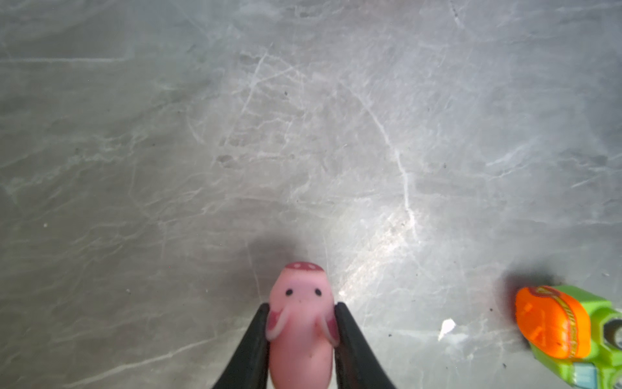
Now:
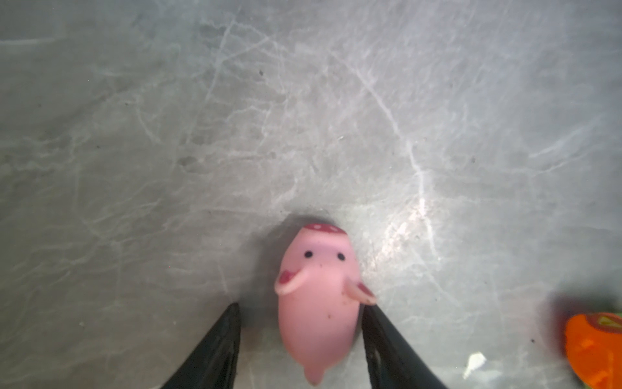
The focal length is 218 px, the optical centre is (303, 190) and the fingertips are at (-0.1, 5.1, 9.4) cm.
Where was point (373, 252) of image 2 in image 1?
[368, 236]
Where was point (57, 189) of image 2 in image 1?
[117, 177]
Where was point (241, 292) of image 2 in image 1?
[263, 266]
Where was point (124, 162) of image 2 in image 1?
[174, 157]
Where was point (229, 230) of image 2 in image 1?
[256, 215]
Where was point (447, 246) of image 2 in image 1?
[425, 232]
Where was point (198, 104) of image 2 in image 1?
[235, 115]
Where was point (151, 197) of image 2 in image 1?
[193, 186]
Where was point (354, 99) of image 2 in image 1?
[356, 116]
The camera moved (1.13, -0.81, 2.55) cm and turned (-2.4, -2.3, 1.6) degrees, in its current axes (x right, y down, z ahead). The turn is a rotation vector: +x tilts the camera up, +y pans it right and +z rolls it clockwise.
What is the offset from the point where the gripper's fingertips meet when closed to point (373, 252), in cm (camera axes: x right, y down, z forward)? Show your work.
In image 1: (368, 236)
Lens distortion: small
Corrected for the turn = (368, 236) rotated by (2.4, 2.3, -1.6) degrees = (378, 225)
Disparity in y = 225 - 252 = -27 px
Pixels from centre = 225 - 190 = 35 px
Depth = (focal length · move down - pixels from centre · move ahead) / disparity = (218 · (-0.81) - 35 · 2.55) / (-27) = (-176.58 - 89.25) / (-27) = -265.83 / (-27) = 9.8 cm
Right of the camera ≈ 3.2 cm
Down from the camera ≈ 2.6 cm
From the fingertips = (right, down, depth) - fingertips = (3.2, 2.6, 9.8) - (-0.1, 5.1, 9.4) = (3.3, -2.5, 0.4) cm
If I closed now, would that point be between the fingertips? no
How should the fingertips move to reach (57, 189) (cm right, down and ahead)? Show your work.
In image 1: (117, 177)
Lens distortion: small
Corrected for the turn = (117, 177) rotated by (2.4, 2.3, -1.6) degrees = (131, 173)
Disparity in x = 131 - 57 = 74 px
Pixels from centre = 131 - 303 = -172 px
Depth = (focal length · move right - pixels from centre · move ahead) / disparity = (218 · 1.13 - (-172) · 2.55) / 74 = (246.34 - (-438.6)) / 74 = 684.94 / 74 = 9.3 cm
Right of the camera = (x - centre x) · depth / focal length = (57 - 303) · 9.3 / 218 = -10.5 cm
Down from the camera = (y - centre y) · depth / focal length = (189 - 190) · 9.3 / 218 = 0.0 cm
From the fingertips = (right, down, depth) - fingertips = (-10.5, 0.0, 9.3) - (-0.1, 5.1, 9.4) = (-10.4, -5.1, -0.1) cm
If I closed now, would that point be between the fingertips? no
